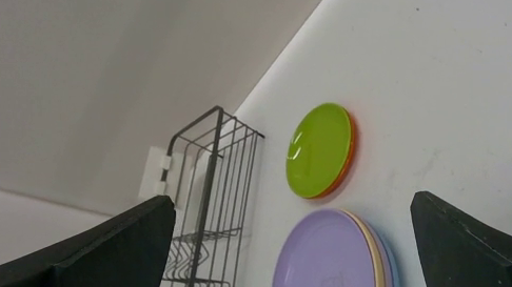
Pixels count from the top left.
### What's the left-right separation from the fingertips to the lavender plate at (323, 285)?
Right by 0.027 meters.

### Please estimate how far the lavender plate at (323, 285) lies ahead of the gripper tips along its pointing axis.
0.121 meters.

